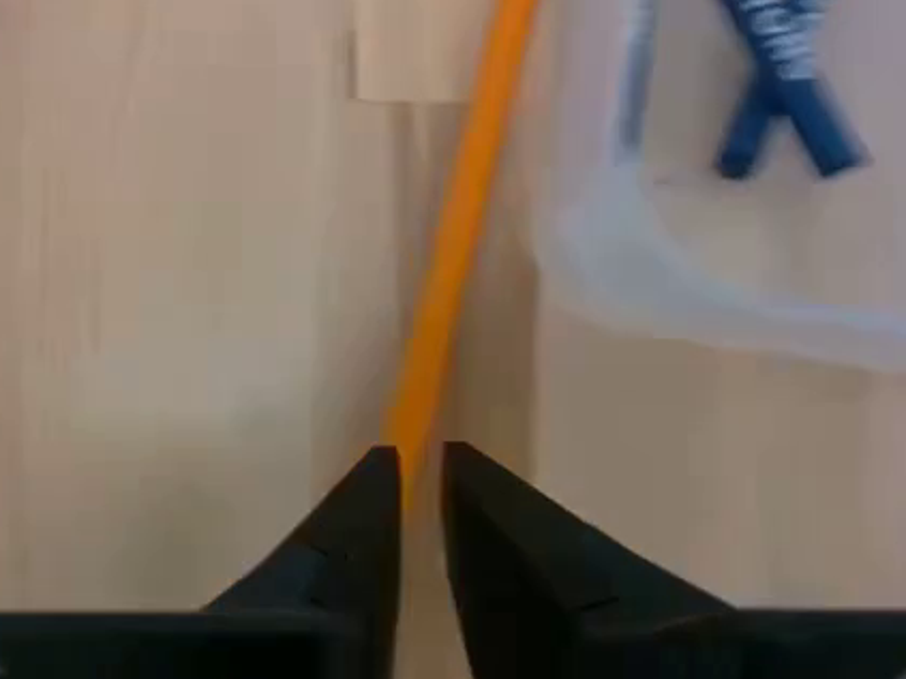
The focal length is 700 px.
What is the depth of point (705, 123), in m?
0.139
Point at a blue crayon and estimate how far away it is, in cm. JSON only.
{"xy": [776, 35], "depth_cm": 12.8}
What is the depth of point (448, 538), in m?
0.098
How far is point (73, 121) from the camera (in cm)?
14.0
